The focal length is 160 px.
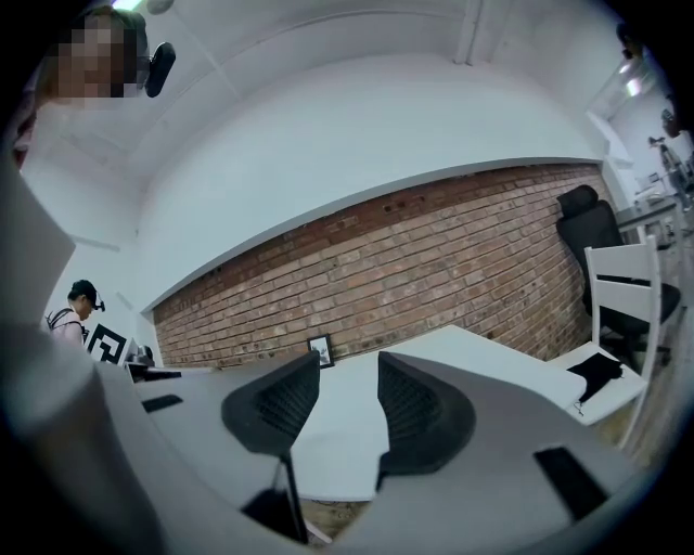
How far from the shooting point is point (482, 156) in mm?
586

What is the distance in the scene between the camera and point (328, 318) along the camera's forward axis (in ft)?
2.47

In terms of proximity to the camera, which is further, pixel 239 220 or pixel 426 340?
pixel 239 220

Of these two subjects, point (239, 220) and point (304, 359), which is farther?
point (239, 220)

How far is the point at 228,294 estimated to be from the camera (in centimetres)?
86.5

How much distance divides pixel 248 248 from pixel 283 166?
48.0 centimetres

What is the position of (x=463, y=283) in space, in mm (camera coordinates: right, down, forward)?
(537, 40, 670)

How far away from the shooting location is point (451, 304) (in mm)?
669

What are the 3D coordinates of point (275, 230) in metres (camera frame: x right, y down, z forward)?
(-0.349, -0.216, 0.739)

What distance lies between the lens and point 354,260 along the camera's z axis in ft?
2.52

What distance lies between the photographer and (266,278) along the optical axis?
832mm

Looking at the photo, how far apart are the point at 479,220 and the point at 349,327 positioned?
0.85 m

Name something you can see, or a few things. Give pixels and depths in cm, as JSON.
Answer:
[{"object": "table", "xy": [466, 358], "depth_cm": 37.1}]

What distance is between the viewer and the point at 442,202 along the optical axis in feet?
2.39

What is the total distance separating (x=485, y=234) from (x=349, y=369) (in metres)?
0.90

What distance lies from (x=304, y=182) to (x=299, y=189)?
0.128 ft

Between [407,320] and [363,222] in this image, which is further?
[363,222]

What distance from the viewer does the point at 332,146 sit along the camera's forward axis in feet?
2.33
